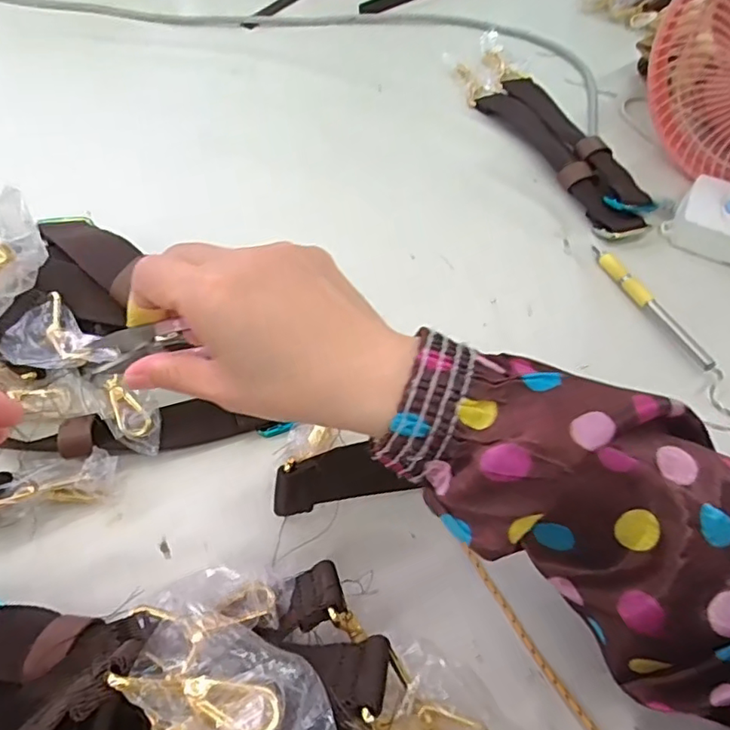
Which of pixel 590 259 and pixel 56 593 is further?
pixel 590 259

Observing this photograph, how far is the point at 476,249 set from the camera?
18.66 inches

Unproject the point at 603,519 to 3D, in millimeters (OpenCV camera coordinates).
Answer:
(97, 63, 231)

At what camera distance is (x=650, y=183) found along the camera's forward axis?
1.733 feet

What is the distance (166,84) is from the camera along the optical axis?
611 mm

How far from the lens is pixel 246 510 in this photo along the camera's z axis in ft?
1.09

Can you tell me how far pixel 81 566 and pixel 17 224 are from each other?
8.22 inches

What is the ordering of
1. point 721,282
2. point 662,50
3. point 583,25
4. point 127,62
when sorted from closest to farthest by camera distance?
point 721,282 → point 662,50 → point 127,62 → point 583,25

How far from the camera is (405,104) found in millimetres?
573

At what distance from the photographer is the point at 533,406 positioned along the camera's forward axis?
0.22m

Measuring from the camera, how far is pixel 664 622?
22.0cm

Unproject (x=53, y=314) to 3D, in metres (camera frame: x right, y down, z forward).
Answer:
(-0.191, -0.031, 0.349)

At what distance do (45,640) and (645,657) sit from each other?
25.6cm

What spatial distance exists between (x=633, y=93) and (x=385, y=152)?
0.31 meters

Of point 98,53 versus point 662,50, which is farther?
point 98,53

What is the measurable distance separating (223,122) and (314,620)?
0.51 metres

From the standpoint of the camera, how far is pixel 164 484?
33.9 cm

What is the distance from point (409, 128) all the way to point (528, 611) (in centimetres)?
44.3

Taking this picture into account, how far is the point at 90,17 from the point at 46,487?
57.4 centimetres

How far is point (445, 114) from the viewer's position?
56.9 centimetres

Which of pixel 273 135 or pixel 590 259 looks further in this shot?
pixel 273 135

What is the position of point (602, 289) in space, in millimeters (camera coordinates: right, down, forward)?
(189, -60, 454)

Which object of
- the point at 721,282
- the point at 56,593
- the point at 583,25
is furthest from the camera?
the point at 583,25
